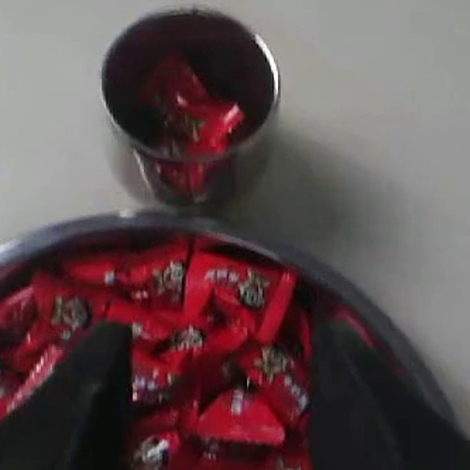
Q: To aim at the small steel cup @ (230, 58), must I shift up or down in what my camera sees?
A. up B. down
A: A. up
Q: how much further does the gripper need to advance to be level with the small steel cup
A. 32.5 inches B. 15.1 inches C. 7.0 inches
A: C. 7.0 inches
